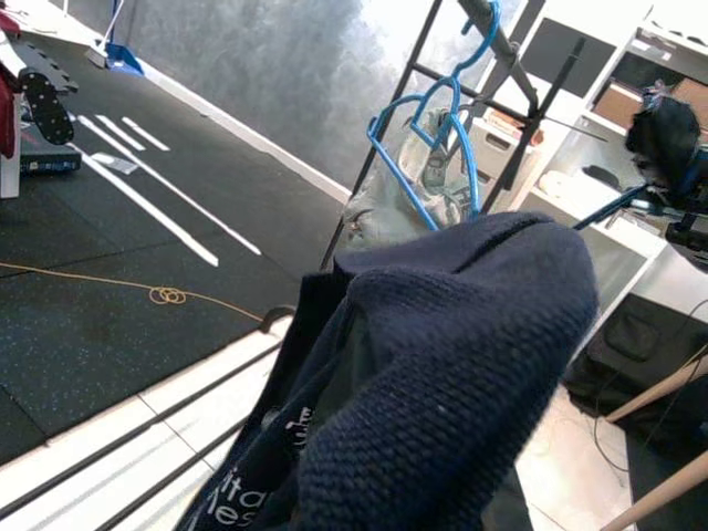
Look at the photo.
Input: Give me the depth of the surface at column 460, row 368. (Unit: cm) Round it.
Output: 8 centimetres.
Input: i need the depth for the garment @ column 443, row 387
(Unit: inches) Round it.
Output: 3 inches.
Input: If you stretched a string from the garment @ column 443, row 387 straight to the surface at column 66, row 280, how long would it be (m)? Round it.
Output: 1.19 metres.
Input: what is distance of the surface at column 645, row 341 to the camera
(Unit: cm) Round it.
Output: 160 centimetres.
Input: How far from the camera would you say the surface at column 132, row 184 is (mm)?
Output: 1496 millimetres.
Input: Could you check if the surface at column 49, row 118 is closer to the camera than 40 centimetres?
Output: No.
